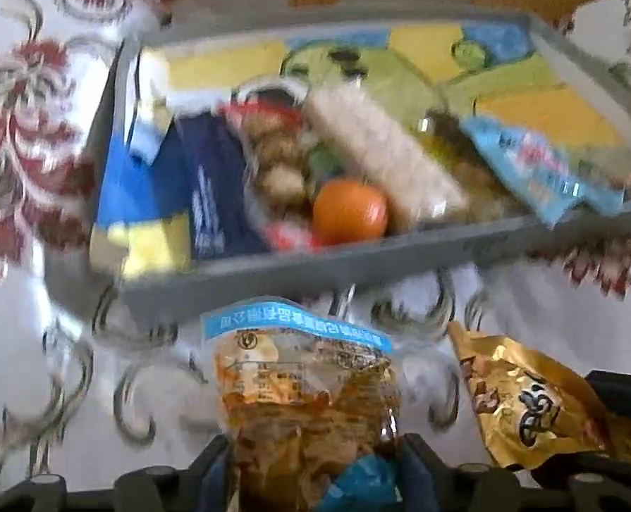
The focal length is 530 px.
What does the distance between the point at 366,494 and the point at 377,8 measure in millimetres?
382

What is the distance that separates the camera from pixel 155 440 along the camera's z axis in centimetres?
19.5

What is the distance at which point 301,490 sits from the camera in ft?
0.43

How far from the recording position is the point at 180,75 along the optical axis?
0.36 meters

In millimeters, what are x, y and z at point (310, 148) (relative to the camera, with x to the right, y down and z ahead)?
(-3, -60, 288)

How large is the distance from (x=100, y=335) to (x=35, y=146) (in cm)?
11.9

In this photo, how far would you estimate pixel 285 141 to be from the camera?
0.28 m

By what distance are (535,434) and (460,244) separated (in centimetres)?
10.8

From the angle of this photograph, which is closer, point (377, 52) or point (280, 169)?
point (280, 169)

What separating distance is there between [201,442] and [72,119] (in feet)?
0.66

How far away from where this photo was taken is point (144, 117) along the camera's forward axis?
0.32m

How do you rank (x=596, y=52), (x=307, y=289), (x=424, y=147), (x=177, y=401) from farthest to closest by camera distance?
(x=596, y=52) > (x=424, y=147) > (x=307, y=289) > (x=177, y=401)

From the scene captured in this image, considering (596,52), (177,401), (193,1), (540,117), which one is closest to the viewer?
(177,401)

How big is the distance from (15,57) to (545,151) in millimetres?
323

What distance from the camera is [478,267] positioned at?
0.26 m

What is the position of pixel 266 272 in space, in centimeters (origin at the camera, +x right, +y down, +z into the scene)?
(-2.0, 0.7, 21.9)

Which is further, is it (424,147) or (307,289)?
(424,147)

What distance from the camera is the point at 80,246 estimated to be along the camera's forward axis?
25.2 centimetres

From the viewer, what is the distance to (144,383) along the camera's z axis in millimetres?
212

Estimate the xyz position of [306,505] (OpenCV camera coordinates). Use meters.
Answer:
(-0.002, 0.066, 0.128)

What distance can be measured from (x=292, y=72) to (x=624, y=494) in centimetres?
35.3

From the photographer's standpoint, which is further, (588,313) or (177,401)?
(588,313)

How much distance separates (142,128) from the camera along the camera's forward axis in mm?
308
